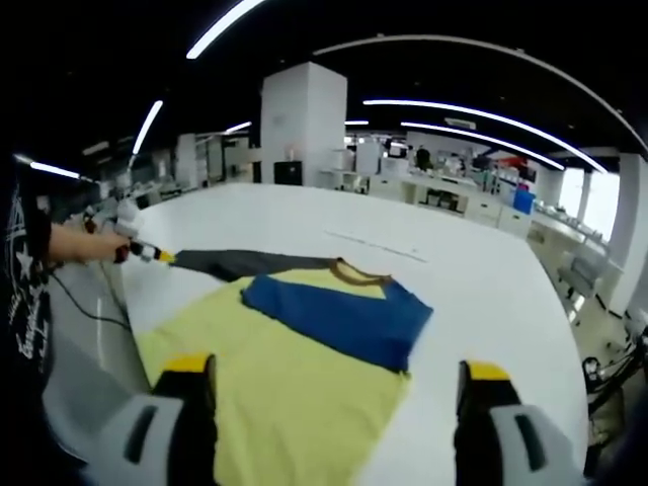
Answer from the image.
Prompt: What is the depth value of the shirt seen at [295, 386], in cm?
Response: 21.6 centimeters

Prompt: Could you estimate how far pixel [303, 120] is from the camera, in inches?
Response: 94.1 inches

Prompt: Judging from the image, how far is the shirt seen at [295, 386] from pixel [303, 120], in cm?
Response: 300.4 centimeters

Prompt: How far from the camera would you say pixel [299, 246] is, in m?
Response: 0.555 meters

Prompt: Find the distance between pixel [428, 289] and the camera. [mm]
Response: 399 millimeters

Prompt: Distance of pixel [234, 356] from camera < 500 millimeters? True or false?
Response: true

